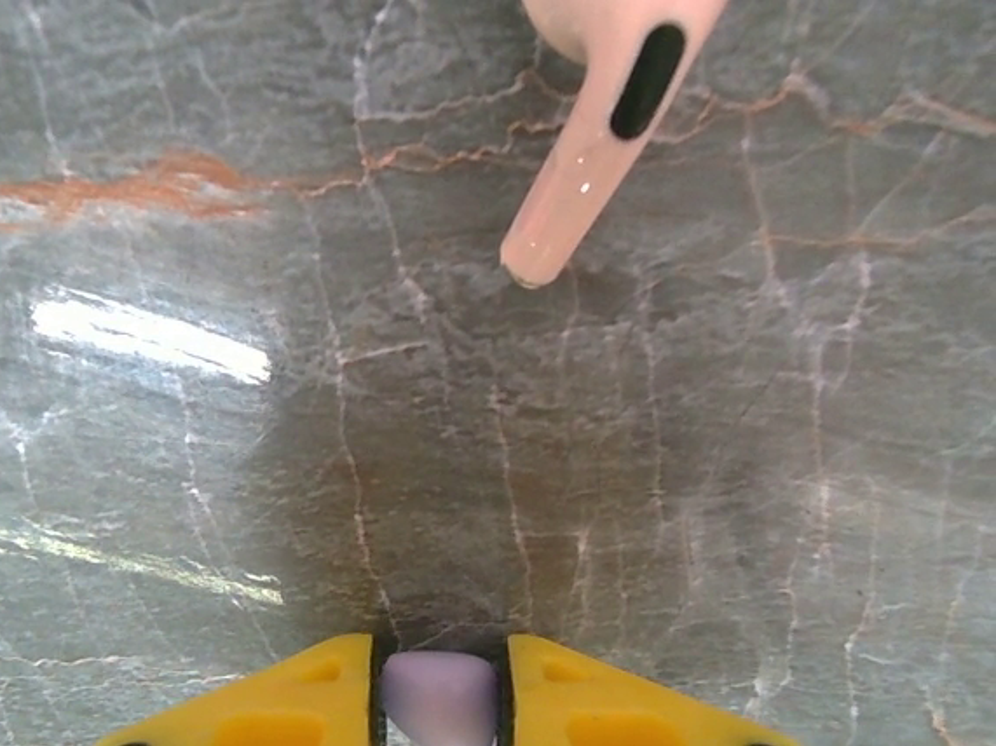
Which direction, right or left, must x grow across the image so that the pink earbud seen at (595, 149) gets a smaller x than the lilac earbud seen at (433, 724)?
=> left
If the only one of the lilac earbud seen at (433, 724) and the pink earbud seen at (595, 149) left unmoved is the one nearest the lens, is the lilac earbud seen at (433, 724) left unmoved?
=> no
If the frame were rotated by two half-turns, where would the pink earbud seen at (595, 149) sit relative to the lilac earbud seen at (433, 724), right or left?
=> right
